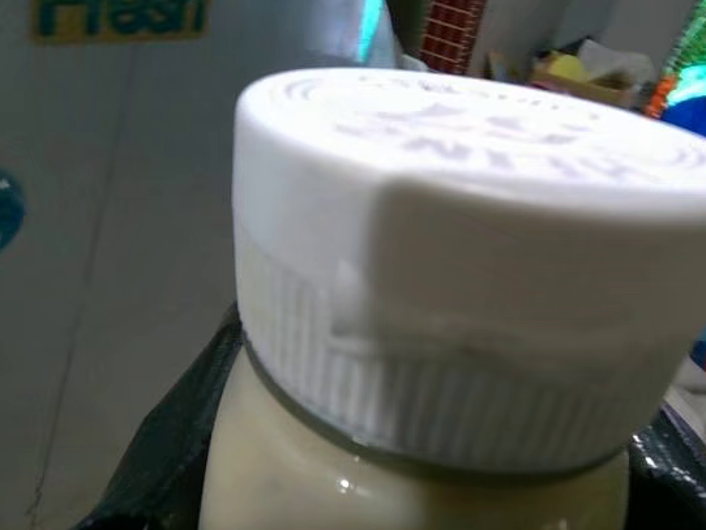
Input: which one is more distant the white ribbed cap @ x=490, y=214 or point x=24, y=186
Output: Point x=24, y=186.
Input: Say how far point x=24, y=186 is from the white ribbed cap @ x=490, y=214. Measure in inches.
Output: 11.9 inches.
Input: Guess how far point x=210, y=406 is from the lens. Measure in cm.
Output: 6.4 centimeters.
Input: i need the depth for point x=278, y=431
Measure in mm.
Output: 58 millimeters.
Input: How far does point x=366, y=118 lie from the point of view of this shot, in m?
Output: 0.064 meters.
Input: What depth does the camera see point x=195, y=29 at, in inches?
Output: 13.0 inches.
